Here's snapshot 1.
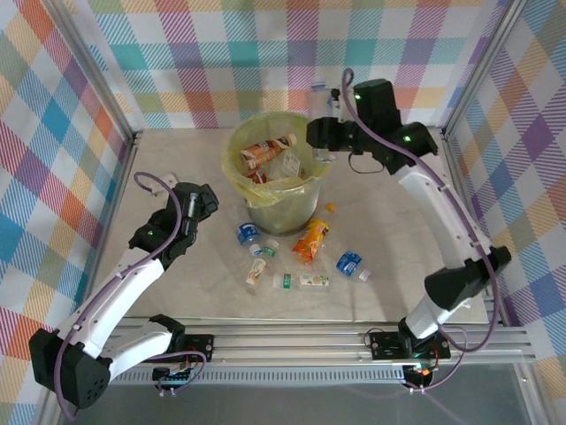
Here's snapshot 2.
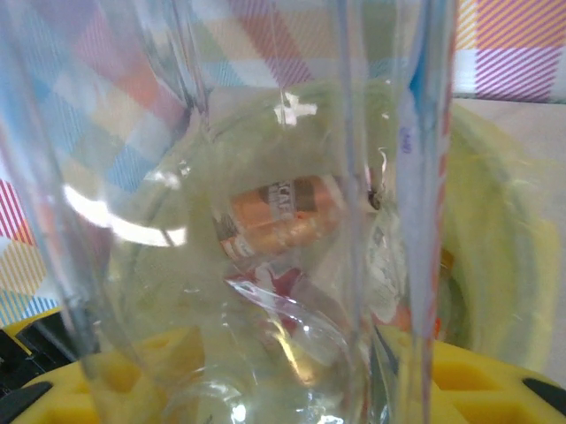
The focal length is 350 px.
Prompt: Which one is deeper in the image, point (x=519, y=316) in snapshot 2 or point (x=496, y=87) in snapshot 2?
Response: Point (x=496, y=87) in snapshot 2.

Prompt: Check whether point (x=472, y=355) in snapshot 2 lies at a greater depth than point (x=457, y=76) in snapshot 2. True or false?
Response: False.

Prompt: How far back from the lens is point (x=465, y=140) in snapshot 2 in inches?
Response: Around 7.4 inches.

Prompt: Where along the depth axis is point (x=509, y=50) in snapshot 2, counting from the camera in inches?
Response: Around 16.5 inches.

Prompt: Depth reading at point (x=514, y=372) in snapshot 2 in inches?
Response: Around 2.5 inches.

